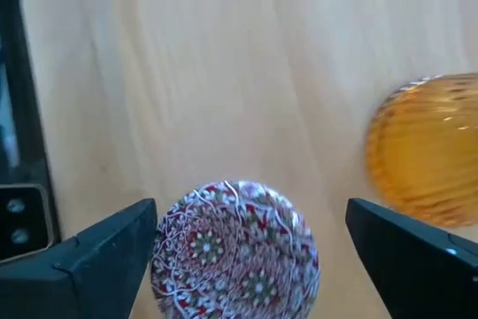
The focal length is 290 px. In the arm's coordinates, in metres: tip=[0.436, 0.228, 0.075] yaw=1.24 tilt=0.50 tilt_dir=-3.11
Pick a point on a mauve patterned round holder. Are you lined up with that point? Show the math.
Mauve patterned round holder: pixel (236, 251)
Going straight down, the gripper lands at: (257, 207)
Gap right in the image ≈ -0.007 m
Gap up in the image ≈ -0.015 m
Image right, in the arm's axes = (cos(yaw), sin(yaw)) = (cos(1.24), sin(1.24)) = (0.325, 0.946)
Image up, in the arm's axes = (-sin(yaw), cos(yaw)) = (-0.946, 0.325)
Move = gap right · image right + gap up · image up = -0.007 · (0.325, 0.946) + (-0.015) · (-0.946, 0.325) = (0.012, -0.011) m
New position = tip + move = (0.436, 0.228) + (0.012, -0.011) = (0.448, 0.217) m
Distance to move = √(0.012² + (-0.011)²) = 0.016 m
Lined up (within 0.02 m)? 0.016 < 0.02, so yes
